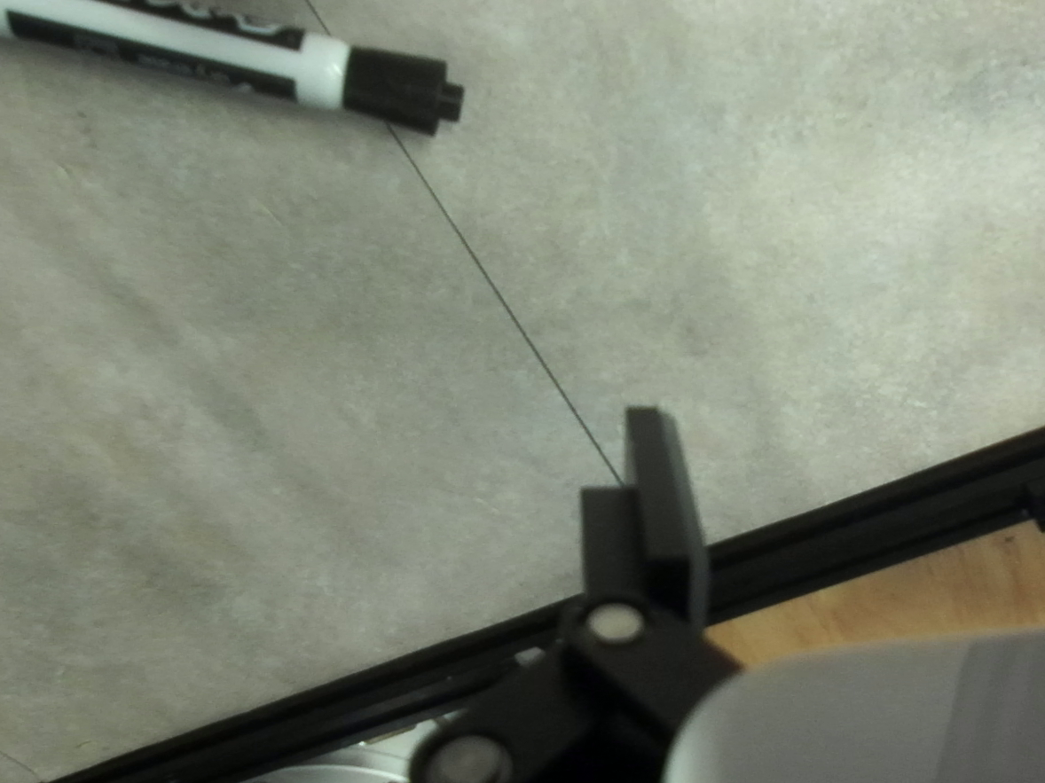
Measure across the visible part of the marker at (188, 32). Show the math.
Actual size ≈ 1.5 cm
Edges: (178, 75), (196, 5)
Size in the image = √((196 - 178)² + (75 - 5)²) = 72 px
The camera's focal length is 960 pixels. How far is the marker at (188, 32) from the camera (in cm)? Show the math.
Distance = focal length · actual size / size in the image = 960 · 1.5 / 72 = 20.0 cm
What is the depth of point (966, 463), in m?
0.307
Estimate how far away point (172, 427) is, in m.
0.288
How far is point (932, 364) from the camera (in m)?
0.289
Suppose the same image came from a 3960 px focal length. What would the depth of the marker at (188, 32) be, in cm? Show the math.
Distance = focal length · actual size / size in the image = 3960 · 1.5 / 72 = 82.5 cm
